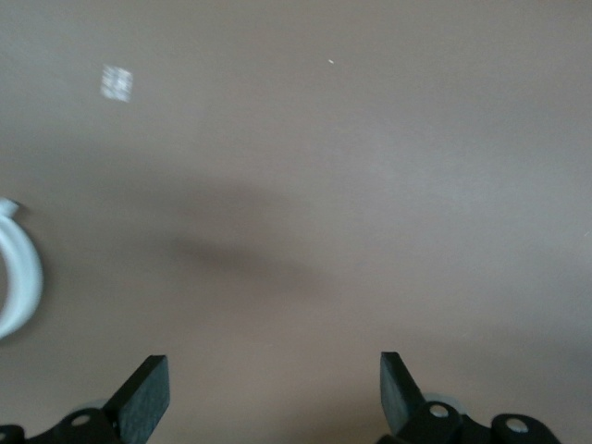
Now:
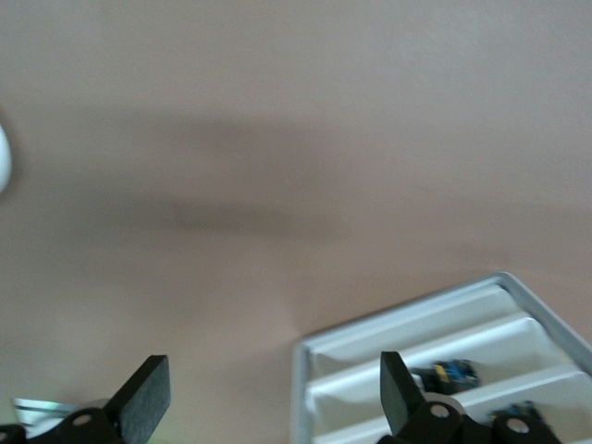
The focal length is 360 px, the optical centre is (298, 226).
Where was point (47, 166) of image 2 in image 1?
[70, 318]
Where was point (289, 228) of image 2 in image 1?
[301, 425]
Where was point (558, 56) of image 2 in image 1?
[571, 317]
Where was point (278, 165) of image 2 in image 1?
[306, 362]
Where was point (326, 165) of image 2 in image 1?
[352, 370]
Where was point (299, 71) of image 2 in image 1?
[344, 285]
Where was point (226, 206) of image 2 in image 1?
[242, 391]
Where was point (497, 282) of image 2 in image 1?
out of view
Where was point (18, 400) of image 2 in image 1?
out of view
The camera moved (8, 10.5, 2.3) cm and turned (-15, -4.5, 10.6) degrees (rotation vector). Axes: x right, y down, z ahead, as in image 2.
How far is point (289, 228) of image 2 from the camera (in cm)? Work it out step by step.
Same point in image 1: (301, 425)
Lens distortion: small
Without the rotation = (301, 425) rotated by (15, 4.5, -10.6) degrees = (353, 311)
Disparity in y = 311 − 228 = 83 px
Pixels from centre = 311 − 226 = 85 px
Depth = (focal length × move down − pixels from centre × move ahead) ÷ disparity = (360 × 10.5 − 85 × 2.3) ÷ 83 = (3780 − 195.5) ÷ 83 = 3584.5 ÷ 83 = 43.2 cm
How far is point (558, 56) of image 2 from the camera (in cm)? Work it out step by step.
Same point in image 1: (571, 317)
Lens distortion: small
Without the rotation = (571, 317) rotated by (15, 4.5, -10.6) degrees = (618, 167)
Disparity in y = 167 − 56 = 111 px
Pixels from centre = 167 − 226 = -59 px
Depth = (focal length × move down − pixels from centre × move ahead) ÷ disparity = (360 × 10.5 − (-59) × 2.3) ÷ 111 = (3780 − (-135.7)) ÷ 111 = 3915.7 ÷ 111 = 35.3 cm
